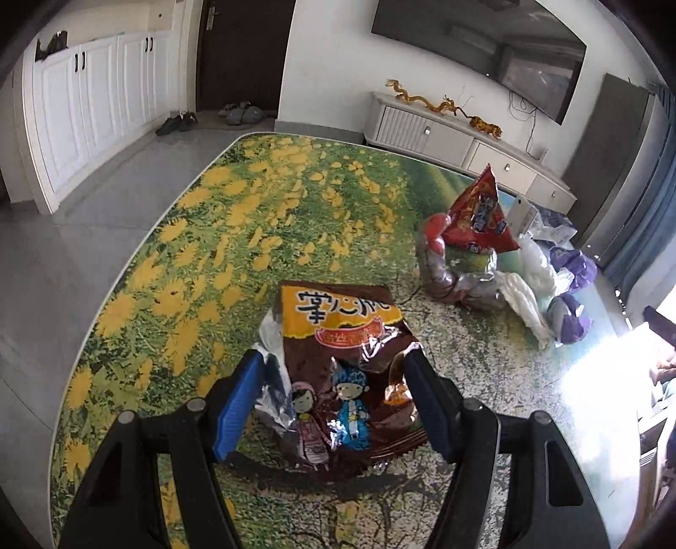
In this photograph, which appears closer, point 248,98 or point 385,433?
point 385,433

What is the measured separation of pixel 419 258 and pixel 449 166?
1583mm

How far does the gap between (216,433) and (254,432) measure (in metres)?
0.049

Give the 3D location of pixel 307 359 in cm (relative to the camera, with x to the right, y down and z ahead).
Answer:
(-1.0, 2.9, 9.9)

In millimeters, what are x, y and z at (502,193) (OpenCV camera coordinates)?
(291, -158, 359)

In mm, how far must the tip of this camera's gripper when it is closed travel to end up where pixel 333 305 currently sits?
31

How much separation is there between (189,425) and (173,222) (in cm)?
17.6

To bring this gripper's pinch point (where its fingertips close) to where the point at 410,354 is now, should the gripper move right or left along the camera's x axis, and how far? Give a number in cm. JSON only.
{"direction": "right", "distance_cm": 3.3}

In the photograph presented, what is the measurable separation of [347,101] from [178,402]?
1774mm

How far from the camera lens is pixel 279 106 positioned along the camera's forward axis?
1.422 metres

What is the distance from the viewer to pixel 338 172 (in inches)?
10.58

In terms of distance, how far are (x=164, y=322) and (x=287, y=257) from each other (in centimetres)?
9.3

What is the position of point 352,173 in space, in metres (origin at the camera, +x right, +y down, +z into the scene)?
(0.021, -0.126, 0.275)

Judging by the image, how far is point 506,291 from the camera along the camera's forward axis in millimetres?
167

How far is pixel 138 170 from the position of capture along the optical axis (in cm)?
108.1

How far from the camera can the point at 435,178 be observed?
0.316m

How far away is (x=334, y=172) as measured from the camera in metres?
0.268

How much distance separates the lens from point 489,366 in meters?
0.146

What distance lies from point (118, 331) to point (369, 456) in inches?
6.05

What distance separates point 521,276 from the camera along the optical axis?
8.61 inches

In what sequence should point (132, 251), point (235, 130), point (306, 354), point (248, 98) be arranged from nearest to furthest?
point (306, 354)
point (132, 251)
point (235, 130)
point (248, 98)

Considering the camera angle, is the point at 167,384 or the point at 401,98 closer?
the point at 167,384

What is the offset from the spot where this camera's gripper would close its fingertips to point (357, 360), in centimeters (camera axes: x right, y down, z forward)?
(0.9, -0.4, -2.9)

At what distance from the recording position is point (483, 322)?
0.170 meters

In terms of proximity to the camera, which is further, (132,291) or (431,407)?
(132,291)

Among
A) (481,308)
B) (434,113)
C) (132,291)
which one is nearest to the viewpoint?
(132,291)

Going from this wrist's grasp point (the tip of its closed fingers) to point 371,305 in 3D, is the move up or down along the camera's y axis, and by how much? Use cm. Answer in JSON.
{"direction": "up", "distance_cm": 2.5}
